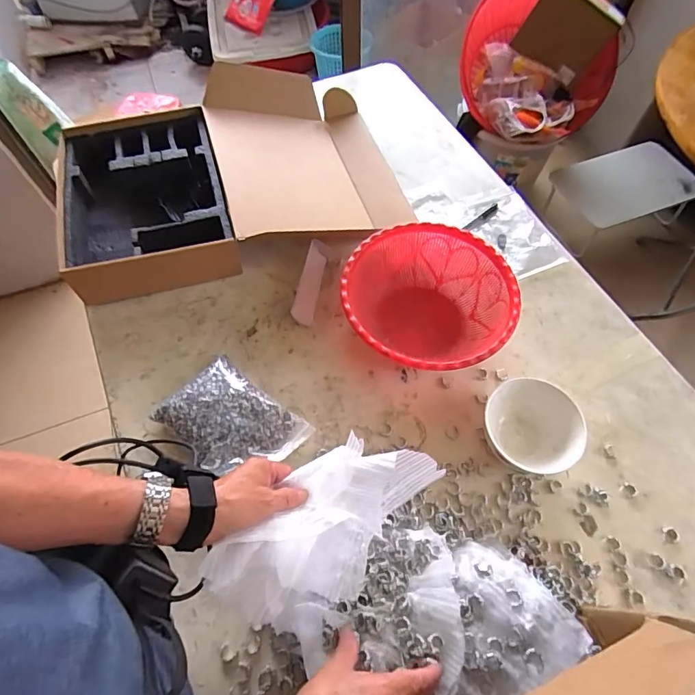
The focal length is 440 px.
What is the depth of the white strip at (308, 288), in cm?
71.6
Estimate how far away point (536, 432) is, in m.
0.562
